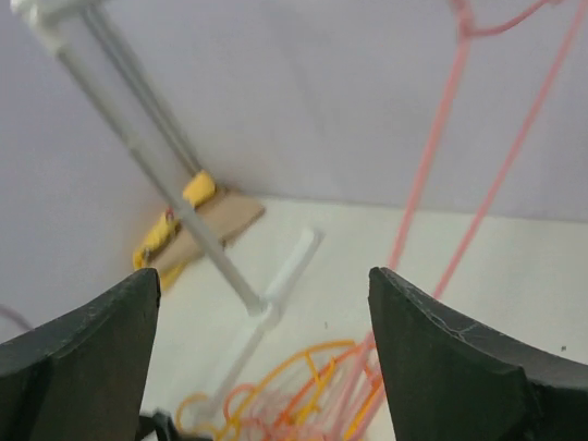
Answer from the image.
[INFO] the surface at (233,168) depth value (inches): 38.9
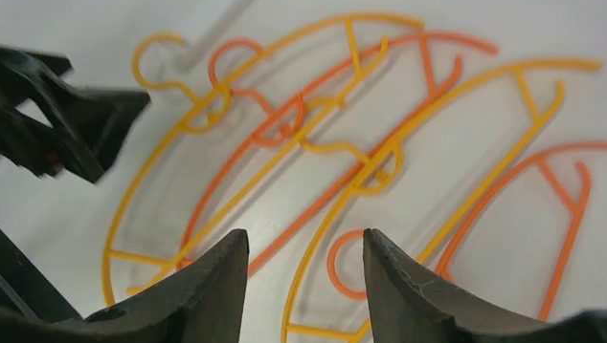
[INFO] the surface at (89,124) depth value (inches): 11.0
